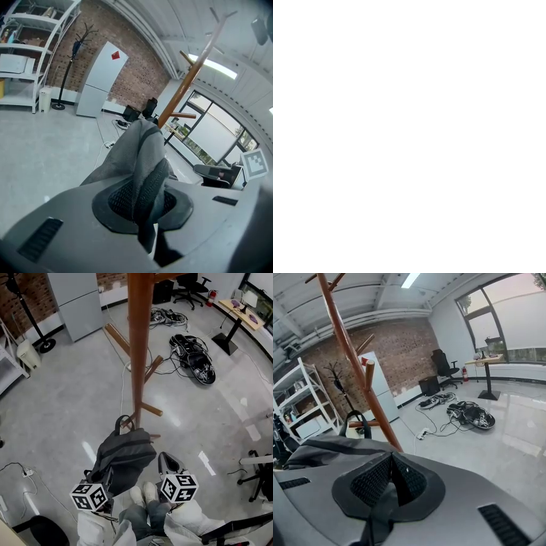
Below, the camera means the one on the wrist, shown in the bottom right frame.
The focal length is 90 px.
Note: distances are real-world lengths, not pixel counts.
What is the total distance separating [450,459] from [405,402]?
6.492 ft

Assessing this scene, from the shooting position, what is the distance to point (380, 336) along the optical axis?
1956mm

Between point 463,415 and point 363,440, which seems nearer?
point 363,440

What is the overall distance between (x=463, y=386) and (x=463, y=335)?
154.3cm

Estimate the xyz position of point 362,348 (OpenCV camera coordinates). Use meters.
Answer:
(-0.124, -0.170, 0.206)

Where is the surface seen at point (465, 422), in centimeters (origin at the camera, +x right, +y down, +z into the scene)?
(75.5, 16.9, 117.8)

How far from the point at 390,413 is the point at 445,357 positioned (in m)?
2.413

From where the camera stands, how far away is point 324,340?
50.50 inches

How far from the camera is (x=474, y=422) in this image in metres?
1.063

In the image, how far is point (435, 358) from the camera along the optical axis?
2.534 meters

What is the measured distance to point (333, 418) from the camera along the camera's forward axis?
5.597 ft

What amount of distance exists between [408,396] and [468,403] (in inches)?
61.42

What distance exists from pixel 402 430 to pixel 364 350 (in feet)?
6.698

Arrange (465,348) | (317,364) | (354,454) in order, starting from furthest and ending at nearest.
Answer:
(465,348)
(317,364)
(354,454)

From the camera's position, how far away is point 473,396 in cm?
178.3

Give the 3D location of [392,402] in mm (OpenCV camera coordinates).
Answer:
(-334, -138, 1869)

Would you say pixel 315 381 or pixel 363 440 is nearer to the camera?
pixel 363 440

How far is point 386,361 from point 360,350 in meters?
2.279

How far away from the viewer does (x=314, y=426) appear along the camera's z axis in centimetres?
114.8

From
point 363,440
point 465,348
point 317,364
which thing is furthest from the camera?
point 465,348

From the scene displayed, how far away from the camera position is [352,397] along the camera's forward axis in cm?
193.3

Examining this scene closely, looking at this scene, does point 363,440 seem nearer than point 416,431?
Yes

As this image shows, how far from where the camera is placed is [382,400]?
174.6 cm
